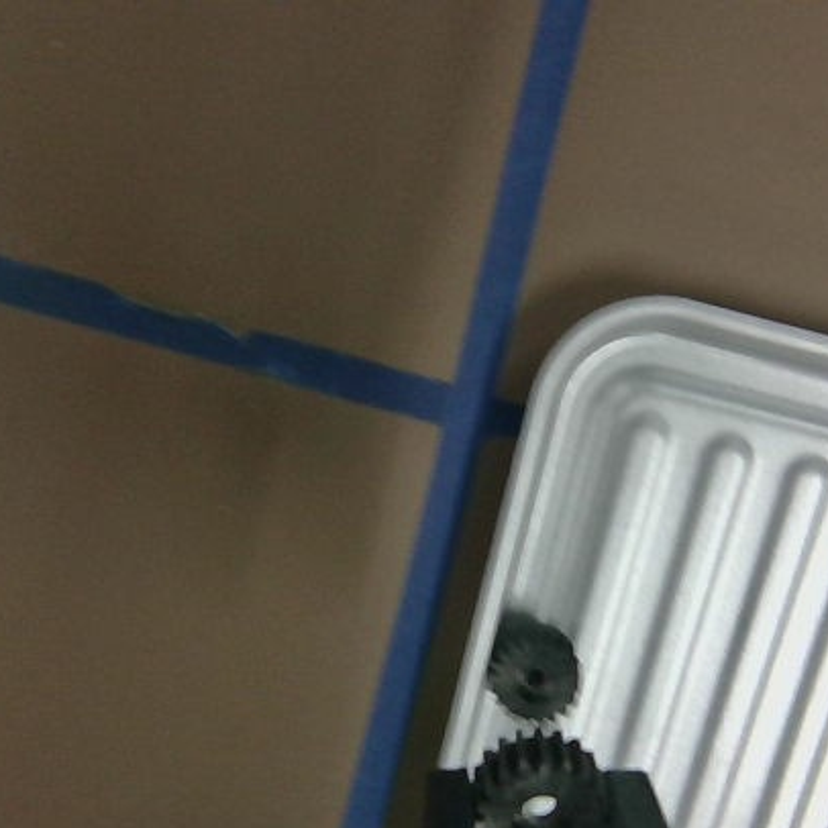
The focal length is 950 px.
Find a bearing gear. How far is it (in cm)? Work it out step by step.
Pixel: (541, 814)
Edges: (479, 815), (602, 801)
Apparent span = sqrt((602 - 479)**2 + (815 - 801)**2) = 124 px
Actual span ~ 1.9 cm
Distance from the camera = focal length * actual span / apparent span = 950 * 1.9 / 124 = 14.6 cm
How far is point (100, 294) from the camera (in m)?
0.215
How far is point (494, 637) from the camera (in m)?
0.223
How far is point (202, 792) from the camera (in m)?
0.242
